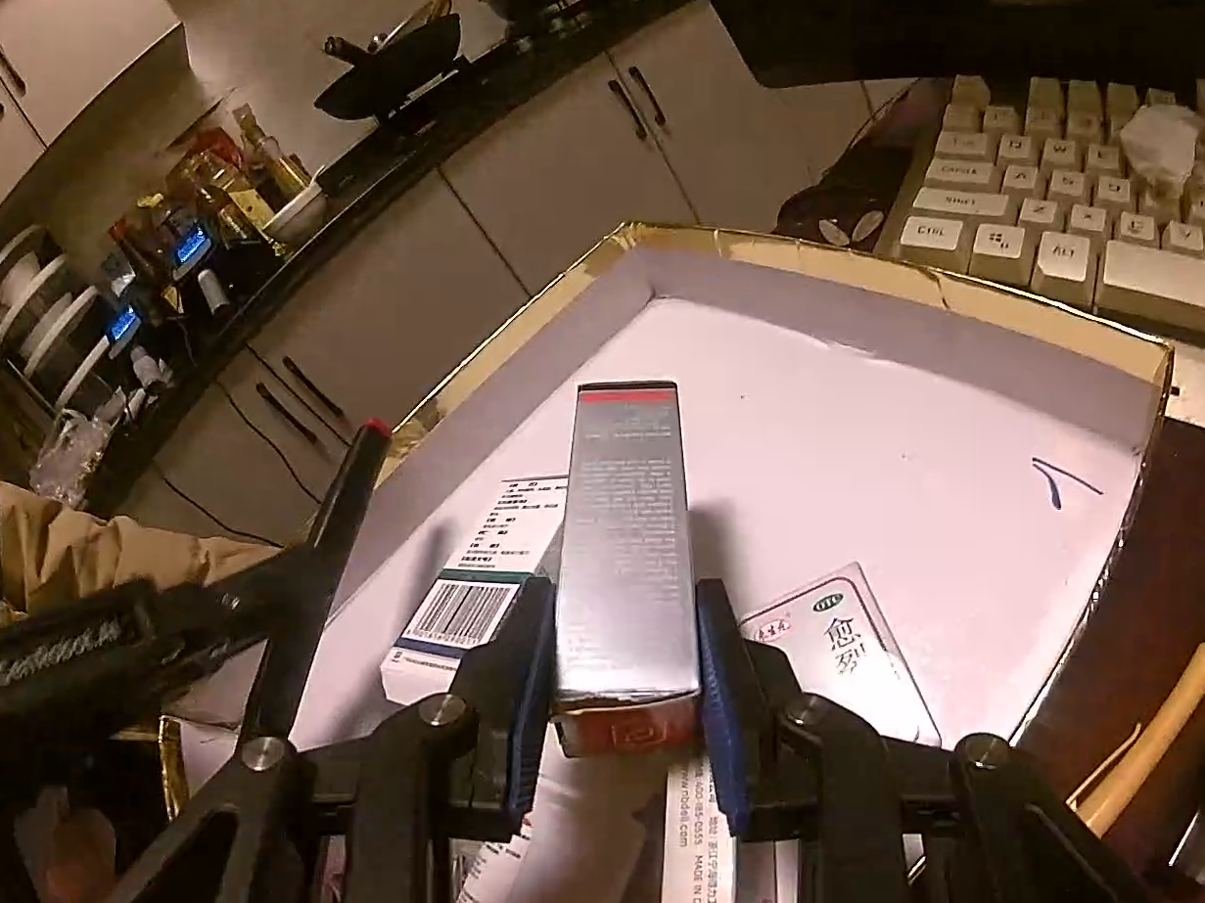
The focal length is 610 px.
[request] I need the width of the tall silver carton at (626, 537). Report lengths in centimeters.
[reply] Approximately 2.6 cm.
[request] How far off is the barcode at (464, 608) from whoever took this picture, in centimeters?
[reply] It's 14.7 cm away.
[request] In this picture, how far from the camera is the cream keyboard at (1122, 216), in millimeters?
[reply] That's 138 mm.
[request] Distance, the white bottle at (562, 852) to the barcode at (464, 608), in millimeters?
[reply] Somewhere around 67 mm.
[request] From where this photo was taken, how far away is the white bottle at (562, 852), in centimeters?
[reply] Its depth is about 10.3 cm.
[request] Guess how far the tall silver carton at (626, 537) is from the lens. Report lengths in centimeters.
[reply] It's about 11.9 cm away.
